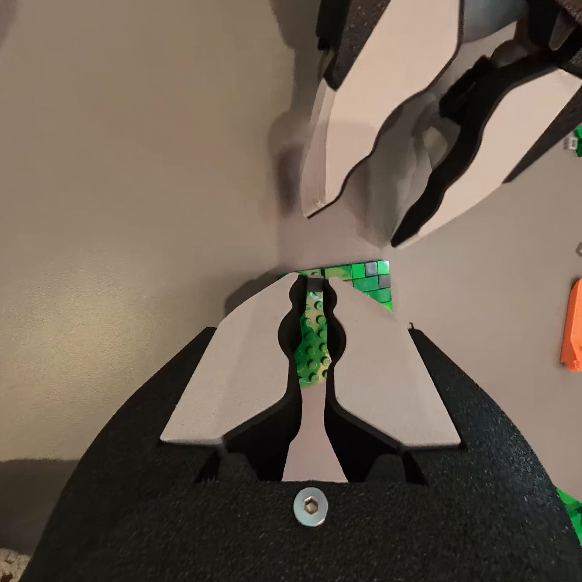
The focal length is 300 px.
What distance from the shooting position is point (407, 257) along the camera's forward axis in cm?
17.7

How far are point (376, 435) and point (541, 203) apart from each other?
23.1 centimetres

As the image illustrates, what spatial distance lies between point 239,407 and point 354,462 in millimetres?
32

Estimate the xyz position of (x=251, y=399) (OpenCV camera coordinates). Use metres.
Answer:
(-0.009, 0.026, 0.071)

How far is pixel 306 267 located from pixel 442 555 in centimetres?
13.3

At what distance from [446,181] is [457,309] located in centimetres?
9.7

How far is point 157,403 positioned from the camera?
0.072 meters

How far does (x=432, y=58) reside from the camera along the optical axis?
3.73 inches

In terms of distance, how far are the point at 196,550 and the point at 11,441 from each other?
0.474ft

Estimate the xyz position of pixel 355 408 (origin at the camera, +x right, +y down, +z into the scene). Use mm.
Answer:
(16, 28, 68)

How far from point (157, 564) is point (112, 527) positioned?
0.52 inches

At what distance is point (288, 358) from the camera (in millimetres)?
82

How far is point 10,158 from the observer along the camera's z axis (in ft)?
0.427

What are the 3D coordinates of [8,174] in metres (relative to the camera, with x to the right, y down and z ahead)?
(-0.111, -0.046, 0.130)

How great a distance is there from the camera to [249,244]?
0.155 m

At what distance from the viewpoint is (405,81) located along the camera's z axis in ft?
0.325

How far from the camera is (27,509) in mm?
141

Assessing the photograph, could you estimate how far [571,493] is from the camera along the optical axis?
0.778ft
